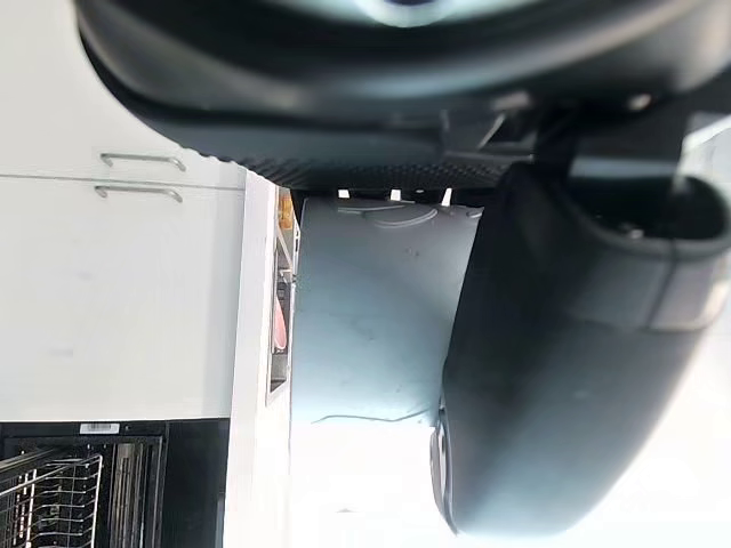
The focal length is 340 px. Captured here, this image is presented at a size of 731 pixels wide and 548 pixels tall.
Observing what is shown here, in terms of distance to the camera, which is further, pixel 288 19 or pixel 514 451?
pixel 514 451

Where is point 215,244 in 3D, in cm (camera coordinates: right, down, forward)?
(-31.5, -8.8, 64.0)

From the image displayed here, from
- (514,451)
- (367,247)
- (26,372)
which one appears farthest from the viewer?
(26,372)

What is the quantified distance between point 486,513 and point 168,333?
67.4cm

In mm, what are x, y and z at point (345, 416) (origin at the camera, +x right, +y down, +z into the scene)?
(-9, 31, 84)

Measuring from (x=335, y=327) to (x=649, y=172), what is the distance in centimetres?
6.5

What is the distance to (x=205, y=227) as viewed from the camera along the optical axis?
64.1 cm

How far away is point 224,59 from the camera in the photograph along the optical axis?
0.043 meters

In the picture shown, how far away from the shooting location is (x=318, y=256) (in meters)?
0.085

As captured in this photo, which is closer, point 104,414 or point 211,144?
point 211,144

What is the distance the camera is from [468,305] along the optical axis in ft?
0.218

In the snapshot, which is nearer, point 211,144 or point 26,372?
point 211,144

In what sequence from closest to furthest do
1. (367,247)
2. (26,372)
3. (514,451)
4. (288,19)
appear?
(288,19) → (514,451) → (367,247) → (26,372)

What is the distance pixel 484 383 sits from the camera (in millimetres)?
62

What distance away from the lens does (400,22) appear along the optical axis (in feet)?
0.131

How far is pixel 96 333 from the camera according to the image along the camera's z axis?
591mm

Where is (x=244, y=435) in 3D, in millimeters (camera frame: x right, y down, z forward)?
(-230, 241, 569)

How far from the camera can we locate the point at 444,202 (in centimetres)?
10.1

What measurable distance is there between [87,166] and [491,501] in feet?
2.755

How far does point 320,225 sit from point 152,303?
2.159 feet

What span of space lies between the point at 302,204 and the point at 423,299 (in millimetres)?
46

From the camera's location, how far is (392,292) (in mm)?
83

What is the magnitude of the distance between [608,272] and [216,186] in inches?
28.88
